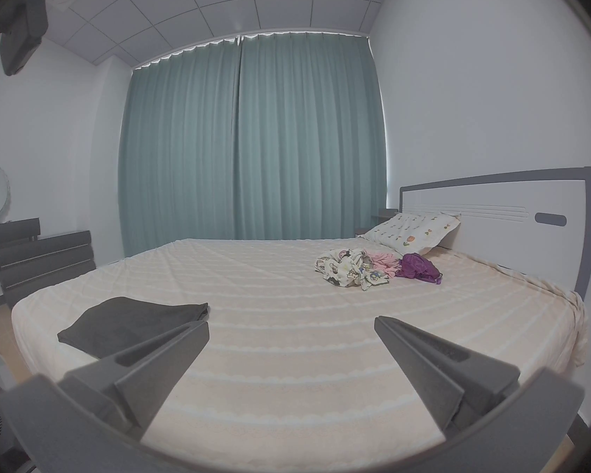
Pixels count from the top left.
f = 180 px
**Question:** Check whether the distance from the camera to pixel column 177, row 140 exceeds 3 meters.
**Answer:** no

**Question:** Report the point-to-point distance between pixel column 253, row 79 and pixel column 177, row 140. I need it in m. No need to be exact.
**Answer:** approximately 1.1 meters

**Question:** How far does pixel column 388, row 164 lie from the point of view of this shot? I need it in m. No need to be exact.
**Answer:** approximately 1.7 meters

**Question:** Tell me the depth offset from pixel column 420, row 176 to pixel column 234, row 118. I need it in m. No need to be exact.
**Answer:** approximately 0.4 meters

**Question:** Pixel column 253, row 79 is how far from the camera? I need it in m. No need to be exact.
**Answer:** approximately 1.6 meters

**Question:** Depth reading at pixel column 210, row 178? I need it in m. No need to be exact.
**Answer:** approximately 1.8 meters

